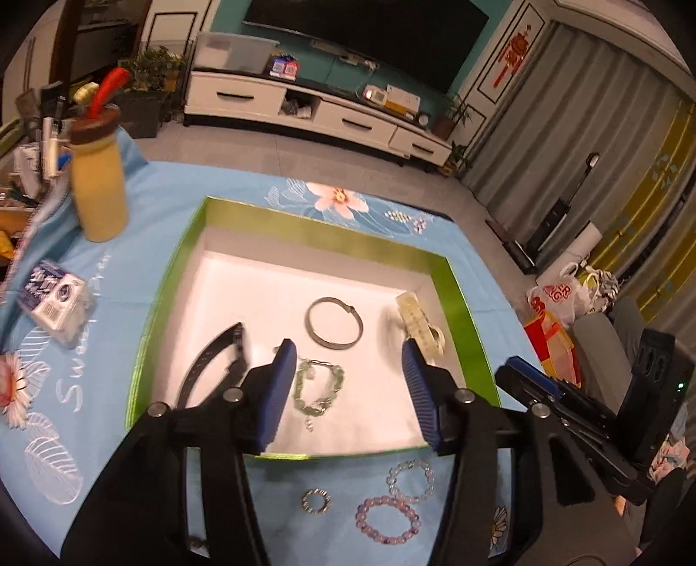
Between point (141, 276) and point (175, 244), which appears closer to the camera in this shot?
point (141, 276)

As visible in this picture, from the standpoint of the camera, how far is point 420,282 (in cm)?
33.8

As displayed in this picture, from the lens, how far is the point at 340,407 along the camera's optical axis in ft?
0.706

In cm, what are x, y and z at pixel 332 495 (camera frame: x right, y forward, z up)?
(-1.2, 15.9, -17.4)

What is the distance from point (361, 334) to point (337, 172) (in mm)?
1447

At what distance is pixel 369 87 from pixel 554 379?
6.947 feet

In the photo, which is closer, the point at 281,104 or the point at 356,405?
the point at 356,405

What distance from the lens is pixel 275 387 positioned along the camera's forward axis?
8.3 centimetres

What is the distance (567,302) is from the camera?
2.750 feet

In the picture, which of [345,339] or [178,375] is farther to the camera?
[345,339]

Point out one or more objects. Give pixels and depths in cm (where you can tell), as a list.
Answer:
- silver bangle [334,323]
- small ring [316,500]
- small packet [54,300]
- green bead bracelet [317,387]
- black watch [213,361]: 19.3 cm
- pink bead bracelet [387,518]

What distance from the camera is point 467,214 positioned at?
1.995 meters

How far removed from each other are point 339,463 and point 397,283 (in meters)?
0.221

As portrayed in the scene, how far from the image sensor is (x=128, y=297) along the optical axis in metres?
0.190

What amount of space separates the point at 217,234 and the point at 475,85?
261.8 centimetres

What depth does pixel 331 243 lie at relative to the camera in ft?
0.899

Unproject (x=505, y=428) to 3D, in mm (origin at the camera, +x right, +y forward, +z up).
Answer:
(48, 61, -46)

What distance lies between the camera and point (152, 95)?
3.171 feet
